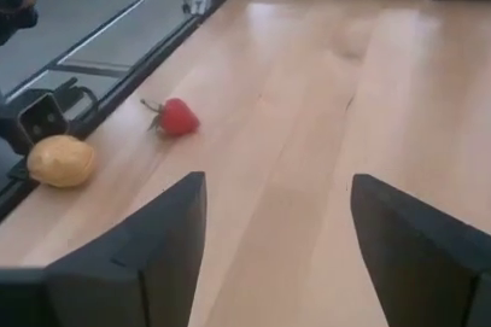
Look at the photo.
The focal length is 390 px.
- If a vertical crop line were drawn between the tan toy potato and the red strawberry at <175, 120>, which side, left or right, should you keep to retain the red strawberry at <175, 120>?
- Right
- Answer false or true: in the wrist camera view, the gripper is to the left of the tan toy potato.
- False
